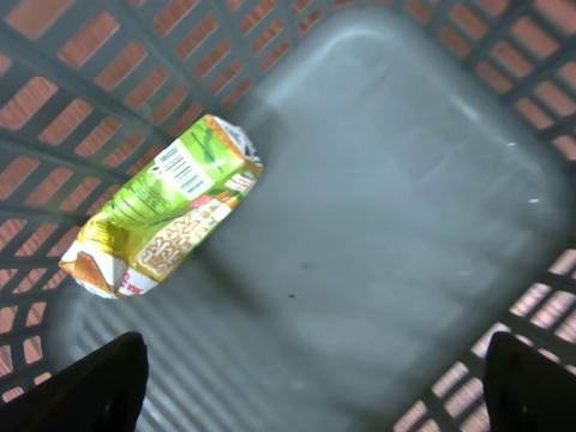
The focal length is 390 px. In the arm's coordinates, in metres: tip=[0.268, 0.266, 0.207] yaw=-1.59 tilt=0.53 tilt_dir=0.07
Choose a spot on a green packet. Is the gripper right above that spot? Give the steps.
Green packet: at (159, 216)
Spot straight below the gripper: (319, 282)
Gap right in the image ≈ -0.100 m
Gap up in the image ≈ 0.043 m
Image right, in the arm's axes = (cos(yaw), sin(yaw)) = (cos(-1.59), sin(-1.59)) = (-0.019, -1.000)
Image up, in the arm's axes = (-sin(yaw), cos(yaw)) = (1.000, -0.019)
Move = gap right * image right + gap up * image up = -0.100 * (-0.019, -1.000) + 0.043 * (1.000, -0.019) = (0.045, 0.099) m
New position = tip + move = (0.268, 0.266) + (0.045, 0.099) = (0.313, 0.365) m
Length of the move = sqrt(0.045^2 + 0.099^2) = 0.109 m
Lined up (within 0.02 m)? 0.109 >= 0.02, so no
